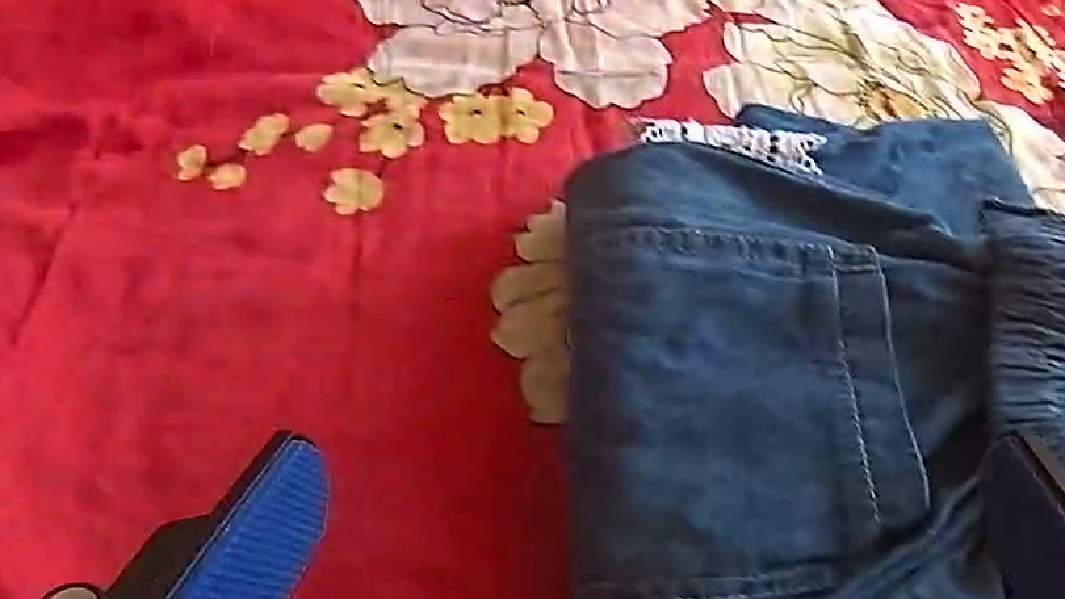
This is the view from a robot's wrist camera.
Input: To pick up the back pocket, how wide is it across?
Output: 3.4 inches
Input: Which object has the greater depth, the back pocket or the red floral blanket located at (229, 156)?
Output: The red floral blanket
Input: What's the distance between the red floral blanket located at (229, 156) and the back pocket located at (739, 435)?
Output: 9.1 inches
